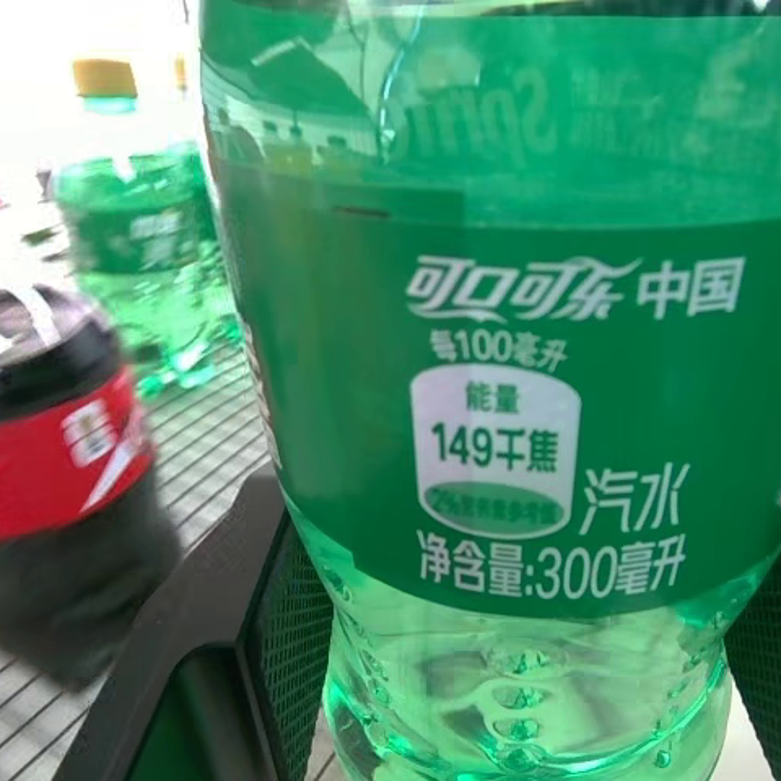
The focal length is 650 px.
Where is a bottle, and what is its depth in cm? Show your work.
Pixel: (126, 199)
Opposite edges: (87, 61), (177, 382)
Apparent size = √((177 − 87)² + (382 − 61)²) = 333 px
Actual size ≈ 15.1 cm
Distance = focal length × actual size / apparent size = 650 × 15.1 / 333 = 29.5 cm
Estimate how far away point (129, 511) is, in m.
0.186
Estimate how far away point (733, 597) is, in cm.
6.4
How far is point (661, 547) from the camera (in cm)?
5.7
